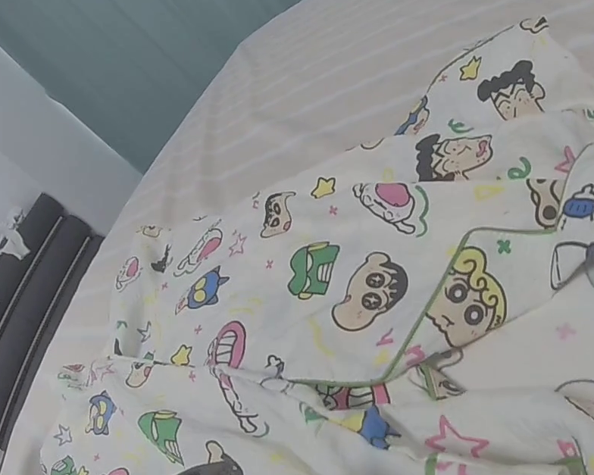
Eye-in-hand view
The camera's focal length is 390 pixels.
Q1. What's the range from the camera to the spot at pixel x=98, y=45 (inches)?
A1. 74 in.

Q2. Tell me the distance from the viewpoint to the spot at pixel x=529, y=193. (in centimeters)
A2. 18 cm.

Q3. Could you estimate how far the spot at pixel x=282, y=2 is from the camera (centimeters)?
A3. 150 cm.

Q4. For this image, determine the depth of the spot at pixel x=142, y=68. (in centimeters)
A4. 195 cm.

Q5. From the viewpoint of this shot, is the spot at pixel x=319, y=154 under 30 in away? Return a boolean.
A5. True

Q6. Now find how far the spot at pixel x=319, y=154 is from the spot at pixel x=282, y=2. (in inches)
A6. 56 in.

